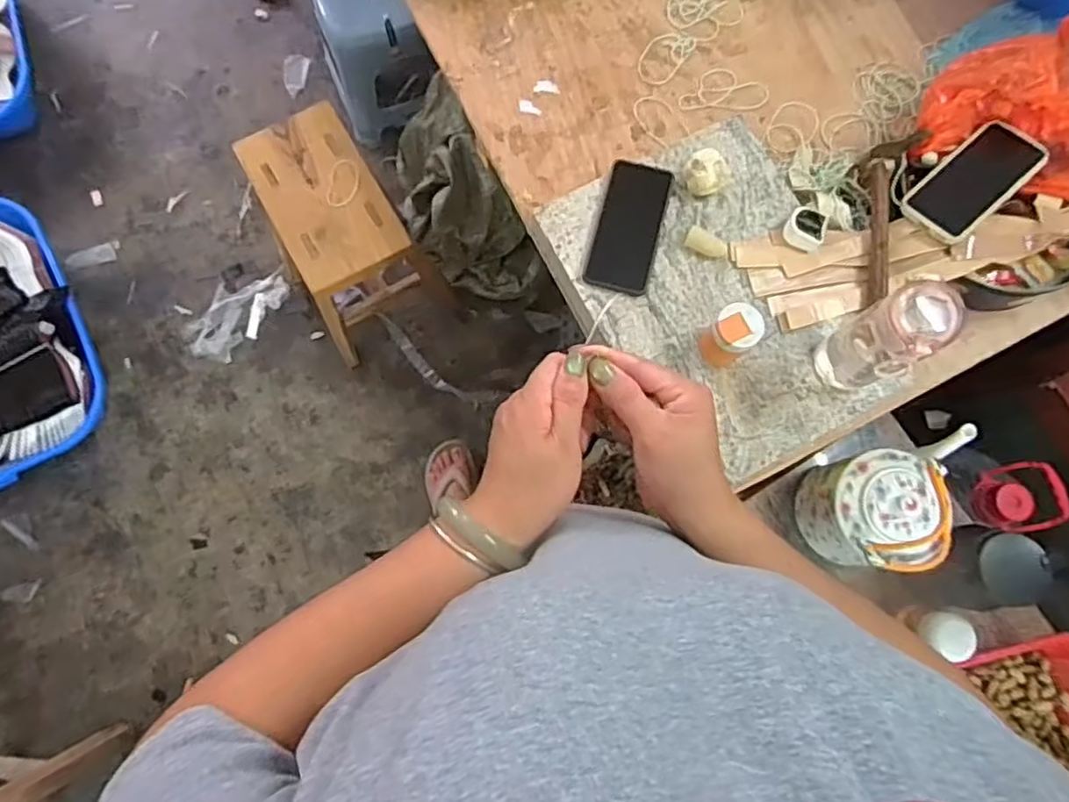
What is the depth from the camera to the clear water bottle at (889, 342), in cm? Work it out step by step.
Edge pixels: (820, 378), (960, 295)
Actual size across the line of sight ≈ 16.8 cm
Apparent size = √((960 − 820)² + (378 − 295)²) = 163 px
Focal length ≈ 670 px
Depth = focal length × actual size ÷ apparent size = 670 × 16.8 ÷ 163 = 69.1 cm
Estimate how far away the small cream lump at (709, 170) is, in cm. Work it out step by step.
Edge pixels: (706, 147), (706, 197)
Actual size across the line of sight ≈ 6.0 cm
Apparent size = 197 − 147 = 50 px
Depth = focal length × actual size ÷ apparent size = 670 × 6.0 ÷ 50 = 80.4 cm
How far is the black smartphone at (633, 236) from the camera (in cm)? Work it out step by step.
Edge pixels: (646, 164), (611, 290)
Actual size across the line of sight ≈ 15.6 cm
Apparent size = √((646 − 611)² + (290 − 164)²) = 131 px
Depth = focal length × actual size ÷ apparent size = 670 × 15.6 ÷ 131 = 79.8 cm
